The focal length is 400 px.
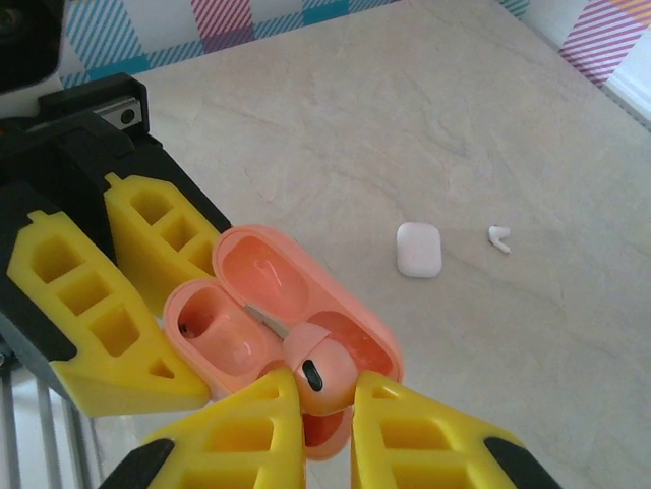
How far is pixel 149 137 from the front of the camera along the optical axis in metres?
0.156

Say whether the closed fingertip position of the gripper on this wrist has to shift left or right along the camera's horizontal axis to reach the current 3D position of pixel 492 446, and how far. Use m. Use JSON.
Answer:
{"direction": "right", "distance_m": 0.025}

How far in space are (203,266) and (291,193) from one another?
343mm

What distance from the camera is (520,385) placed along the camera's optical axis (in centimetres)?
35.6

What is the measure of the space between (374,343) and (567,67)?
2.108 feet

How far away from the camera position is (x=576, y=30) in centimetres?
56.1

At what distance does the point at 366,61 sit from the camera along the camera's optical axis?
1.874ft

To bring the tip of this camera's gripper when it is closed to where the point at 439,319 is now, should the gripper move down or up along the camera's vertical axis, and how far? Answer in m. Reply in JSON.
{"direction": "down", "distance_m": 0.036}

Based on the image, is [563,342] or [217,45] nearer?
[563,342]

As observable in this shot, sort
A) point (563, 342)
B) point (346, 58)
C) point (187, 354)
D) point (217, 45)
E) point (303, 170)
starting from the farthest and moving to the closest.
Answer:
point (217, 45)
point (346, 58)
point (303, 170)
point (563, 342)
point (187, 354)

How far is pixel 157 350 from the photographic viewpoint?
103 millimetres

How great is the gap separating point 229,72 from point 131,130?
1.508ft

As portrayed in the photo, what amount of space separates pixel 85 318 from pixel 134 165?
4.8 centimetres

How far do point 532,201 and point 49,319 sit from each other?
1.566 feet

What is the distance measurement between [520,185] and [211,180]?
361 mm

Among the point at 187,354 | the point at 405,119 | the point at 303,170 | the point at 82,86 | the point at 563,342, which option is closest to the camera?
the point at 187,354

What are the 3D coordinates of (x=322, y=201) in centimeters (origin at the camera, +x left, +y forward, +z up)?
(-0.3, 45.3, 5.0)

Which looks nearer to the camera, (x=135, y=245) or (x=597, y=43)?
(x=135, y=245)

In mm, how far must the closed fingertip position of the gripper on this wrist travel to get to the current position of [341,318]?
19

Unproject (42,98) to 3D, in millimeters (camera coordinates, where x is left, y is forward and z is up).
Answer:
(88, 125, 46)

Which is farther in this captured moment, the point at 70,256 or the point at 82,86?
the point at 82,86

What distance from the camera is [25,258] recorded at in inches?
3.76

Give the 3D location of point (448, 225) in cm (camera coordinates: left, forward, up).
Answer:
(-14.0, 43.8, 2.2)

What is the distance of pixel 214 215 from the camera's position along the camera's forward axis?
0.421 ft

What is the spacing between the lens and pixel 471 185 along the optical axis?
0.464 m

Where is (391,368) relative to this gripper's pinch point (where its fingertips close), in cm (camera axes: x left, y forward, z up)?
(-1.6, 0.7, 0.5)

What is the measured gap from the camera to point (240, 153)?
1.598 feet
